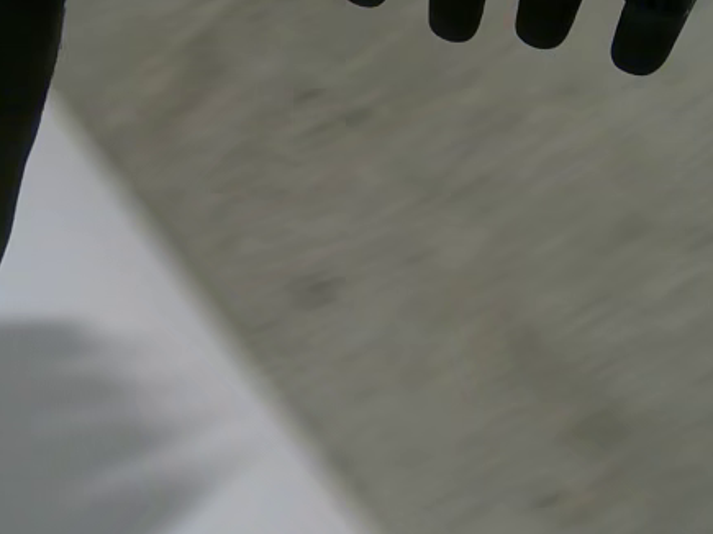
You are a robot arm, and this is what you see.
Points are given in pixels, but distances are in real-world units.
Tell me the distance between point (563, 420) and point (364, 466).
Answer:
about 0.132 m
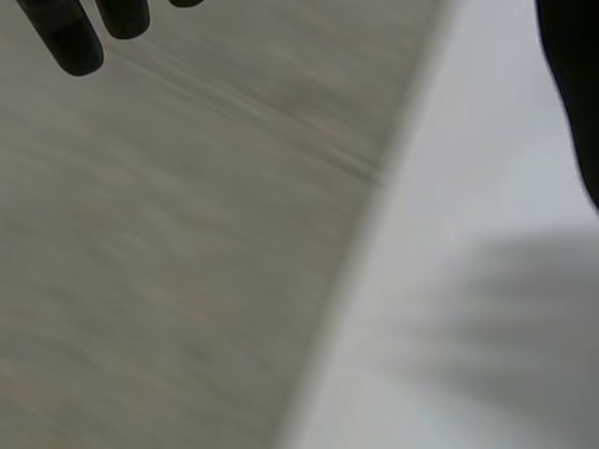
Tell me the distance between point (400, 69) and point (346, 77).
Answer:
about 0.057 m
